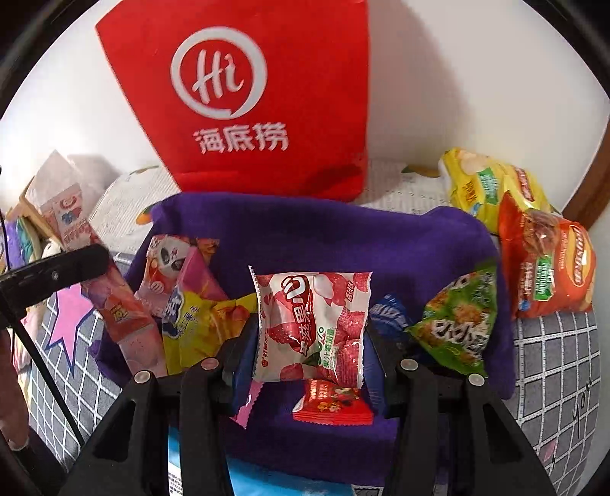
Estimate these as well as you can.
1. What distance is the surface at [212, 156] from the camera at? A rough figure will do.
20 centimeters
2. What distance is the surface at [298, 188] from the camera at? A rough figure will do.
22 centimeters
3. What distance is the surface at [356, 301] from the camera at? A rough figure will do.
11 centimeters
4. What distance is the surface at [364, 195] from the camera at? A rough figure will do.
26 centimeters
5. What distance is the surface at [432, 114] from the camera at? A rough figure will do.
23 centimeters
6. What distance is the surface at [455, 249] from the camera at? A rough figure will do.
17 centimeters
